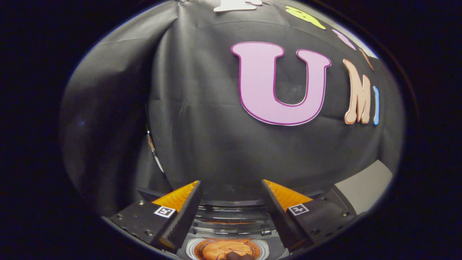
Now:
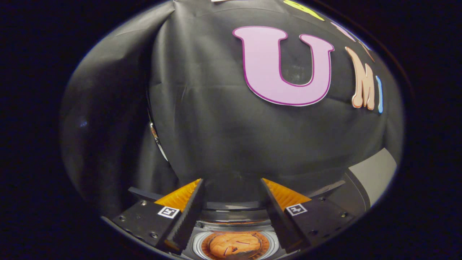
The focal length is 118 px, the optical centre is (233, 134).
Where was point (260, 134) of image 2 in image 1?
[254, 149]
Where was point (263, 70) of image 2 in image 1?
[259, 93]
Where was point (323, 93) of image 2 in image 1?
[315, 112]
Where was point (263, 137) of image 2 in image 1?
[256, 151]
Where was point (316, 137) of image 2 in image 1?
[304, 151]
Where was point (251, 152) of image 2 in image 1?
[246, 164]
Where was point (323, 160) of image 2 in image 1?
[313, 172]
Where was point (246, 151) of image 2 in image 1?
[241, 163]
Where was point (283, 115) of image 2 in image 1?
[274, 132]
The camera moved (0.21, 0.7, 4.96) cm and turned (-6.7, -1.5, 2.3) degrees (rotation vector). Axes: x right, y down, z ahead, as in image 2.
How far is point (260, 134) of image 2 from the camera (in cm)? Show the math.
Same point in image 1: (254, 149)
Lens distortion: small
With the camera's turn undone = (254, 149) rotated by (6.7, 1.5, -2.3) degrees = (257, 134)
Parallax in x = 257 - 260 = -3 px, too small to triangulate
Estimated depth ≈ 31.6 cm
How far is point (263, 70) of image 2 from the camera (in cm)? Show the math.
Same point in image 1: (259, 93)
Lens distortion: too large to triangulate
Estimated depth ≈ 23.3 cm
